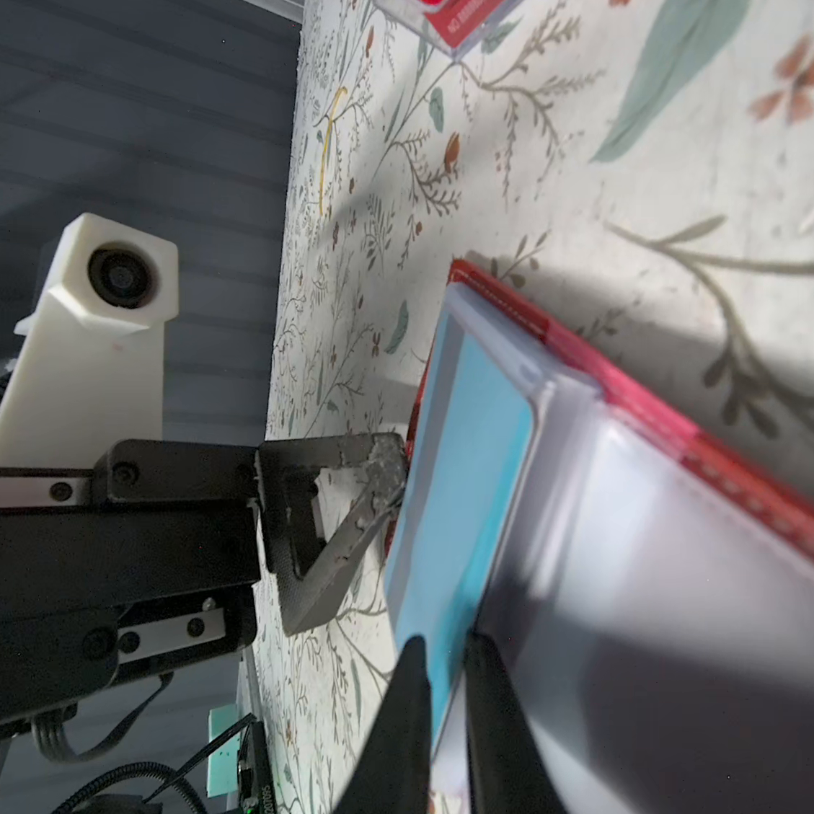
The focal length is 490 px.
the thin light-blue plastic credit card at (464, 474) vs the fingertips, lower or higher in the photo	higher
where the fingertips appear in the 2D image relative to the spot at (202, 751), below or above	above
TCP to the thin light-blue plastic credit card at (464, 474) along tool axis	0.023m
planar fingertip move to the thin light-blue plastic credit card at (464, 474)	right: 0.005m and up: 0.025m
